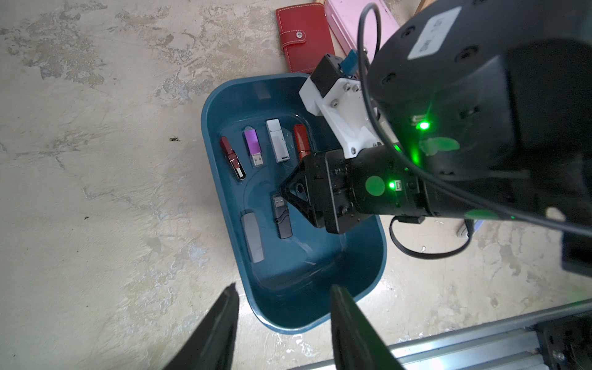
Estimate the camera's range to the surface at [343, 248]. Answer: Roughly 287 mm.
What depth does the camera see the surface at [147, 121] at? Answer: Roughly 276 mm.
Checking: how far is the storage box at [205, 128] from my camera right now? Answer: Roughly 205 mm.
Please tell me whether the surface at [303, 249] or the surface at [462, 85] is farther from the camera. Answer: The surface at [303, 249].
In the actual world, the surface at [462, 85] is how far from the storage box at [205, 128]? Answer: Roughly 196 mm.
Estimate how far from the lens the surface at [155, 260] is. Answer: Roughly 252 mm.
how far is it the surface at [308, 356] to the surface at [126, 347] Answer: Roughly 213 mm.
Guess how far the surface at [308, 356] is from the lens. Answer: Roughly 261 mm.
